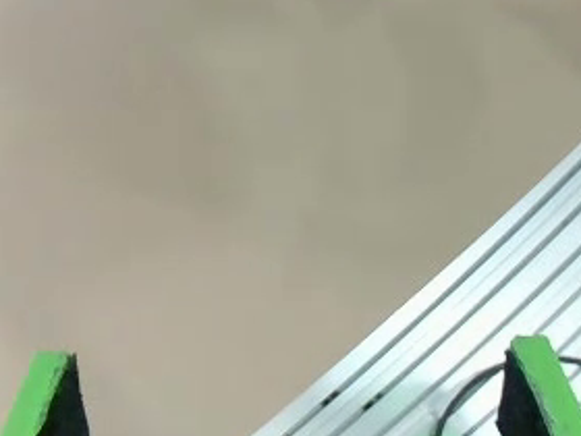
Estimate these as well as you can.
The surface at [123, 293] vs the surface at [571, 189], which is nearer the lens? Use a full sentence. Between the surface at [571, 189] and the surface at [123, 293], the nearer to the camera turns out to be the surface at [123, 293].
Distance from the surface at [463, 117] to the surface at [279, 44]? Use a full sentence. A string stretched from the surface at [279, 44] to the surface at [463, 117] would measure 14.4 centimeters.
How far does the surface at [279, 44] lie from the point of view of this shot? Use a full sentence. The z-distance from the camera to the surface at [279, 44] is 53.1 centimeters.
how far apart the surface at [378, 32] and the surface at [540, 196]
Use a full sentence. From the surface at [378, 32] to the surface at [540, 196] it is 25.1 centimeters.
